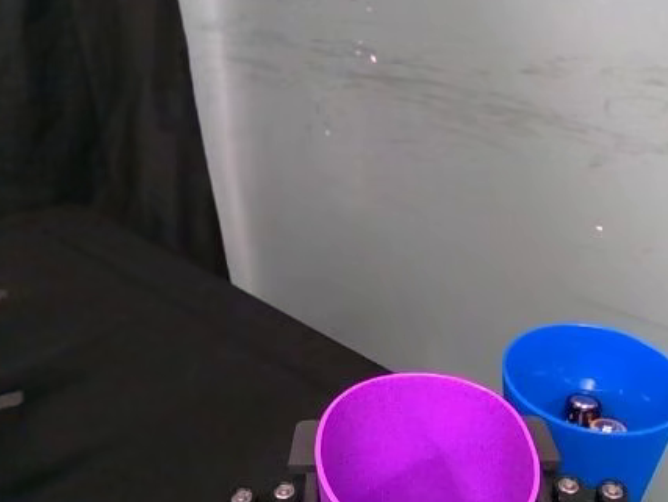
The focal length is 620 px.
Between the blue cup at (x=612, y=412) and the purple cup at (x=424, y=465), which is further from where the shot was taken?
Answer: Between the purple cup at (x=424, y=465) and the blue cup at (x=612, y=412), the one lying at greater depth is the blue cup.
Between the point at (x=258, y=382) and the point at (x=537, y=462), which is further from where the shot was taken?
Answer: Between the point at (x=537, y=462) and the point at (x=258, y=382), the one lying at greater depth is the point at (x=258, y=382).
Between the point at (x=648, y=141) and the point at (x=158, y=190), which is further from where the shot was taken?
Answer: Between the point at (x=158, y=190) and the point at (x=648, y=141), the one lying at greater depth is the point at (x=158, y=190).
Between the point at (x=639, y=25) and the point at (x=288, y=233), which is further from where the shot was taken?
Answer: Between the point at (x=288, y=233) and the point at (x=639, y=25), the one lying at greater depth is the point at (x=288, y=233).
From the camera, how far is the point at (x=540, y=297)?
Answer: The point at (x=540, y=297) appears at a camera distance of 73.0 cm.
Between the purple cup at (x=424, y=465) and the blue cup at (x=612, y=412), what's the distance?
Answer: Measured in 3D, the distance from the purple cup at (x=424, y=465) to the blue cup at (x=612, y=412) is 10.5 cm.
